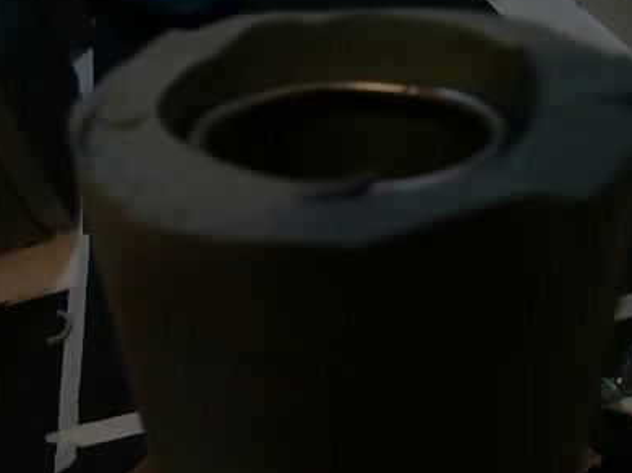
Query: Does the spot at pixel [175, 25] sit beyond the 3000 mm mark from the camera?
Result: no
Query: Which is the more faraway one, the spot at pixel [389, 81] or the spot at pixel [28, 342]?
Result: the spot at pixel [28, 342]
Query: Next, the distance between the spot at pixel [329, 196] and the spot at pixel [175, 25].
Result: 1380 mm
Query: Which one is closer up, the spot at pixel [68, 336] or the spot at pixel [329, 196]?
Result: the spot at pixel [329, 196]
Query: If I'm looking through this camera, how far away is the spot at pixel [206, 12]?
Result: 1338 mm
